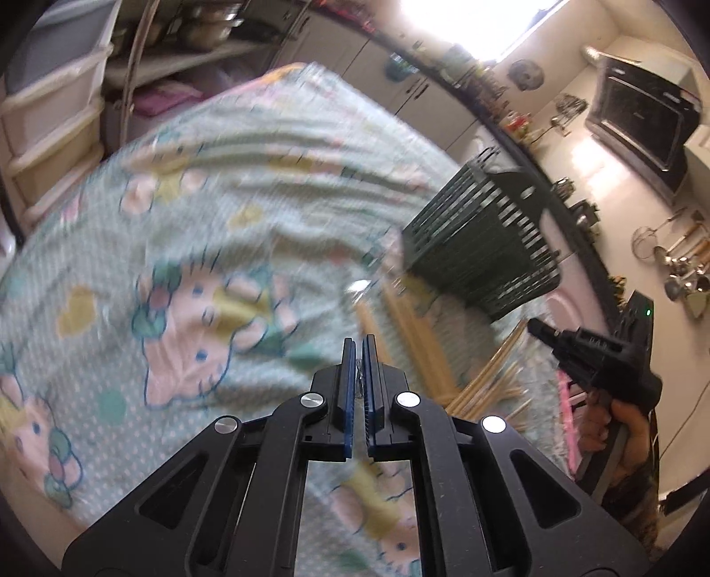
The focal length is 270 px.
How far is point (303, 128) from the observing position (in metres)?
0.33

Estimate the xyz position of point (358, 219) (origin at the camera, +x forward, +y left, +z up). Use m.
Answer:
(0.288, -0.004, 0.067)

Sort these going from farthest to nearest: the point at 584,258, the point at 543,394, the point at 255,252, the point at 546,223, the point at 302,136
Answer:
the point at 546,223, the point at 584,258, the point at 543,394, the point at 302,136, the point at 255,252

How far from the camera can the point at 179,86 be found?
1.985ft

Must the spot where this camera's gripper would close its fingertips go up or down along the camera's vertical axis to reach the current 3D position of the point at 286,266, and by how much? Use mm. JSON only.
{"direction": "up", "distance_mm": 47}

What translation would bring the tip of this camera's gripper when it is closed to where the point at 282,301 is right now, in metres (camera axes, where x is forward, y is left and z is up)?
(0.058, 0.051, 0.022)

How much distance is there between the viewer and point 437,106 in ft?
4.47

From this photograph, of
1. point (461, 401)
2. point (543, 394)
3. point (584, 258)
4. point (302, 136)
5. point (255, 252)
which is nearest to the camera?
point (255, 252)

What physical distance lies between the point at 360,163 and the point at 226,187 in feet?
0.67

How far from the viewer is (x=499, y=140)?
111.2 centimetres

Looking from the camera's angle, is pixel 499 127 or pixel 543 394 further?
pixel 499 127

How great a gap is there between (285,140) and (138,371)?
0.926ft

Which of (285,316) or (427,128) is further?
(427,128)

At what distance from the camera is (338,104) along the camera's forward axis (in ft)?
1.47

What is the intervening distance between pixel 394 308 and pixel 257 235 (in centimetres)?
13.4

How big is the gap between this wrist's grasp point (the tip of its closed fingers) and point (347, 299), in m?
0.09

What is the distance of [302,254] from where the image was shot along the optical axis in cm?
21.8

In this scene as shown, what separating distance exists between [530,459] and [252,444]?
7.4cm

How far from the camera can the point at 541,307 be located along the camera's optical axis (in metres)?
0.49

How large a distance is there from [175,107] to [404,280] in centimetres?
85.2

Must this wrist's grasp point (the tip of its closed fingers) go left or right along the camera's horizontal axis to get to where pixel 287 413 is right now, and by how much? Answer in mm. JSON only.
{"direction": "left", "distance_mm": 19}

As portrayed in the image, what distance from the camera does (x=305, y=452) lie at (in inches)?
2.53

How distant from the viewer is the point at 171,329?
135 mm

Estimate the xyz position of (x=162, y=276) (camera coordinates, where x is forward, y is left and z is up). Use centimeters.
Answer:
(14.3, 12.2, 0.4)

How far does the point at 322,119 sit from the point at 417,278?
292mm

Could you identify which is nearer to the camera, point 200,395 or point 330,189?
point 200,395

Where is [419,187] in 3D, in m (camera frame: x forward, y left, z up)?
(0.412, -0.103, 0.154)
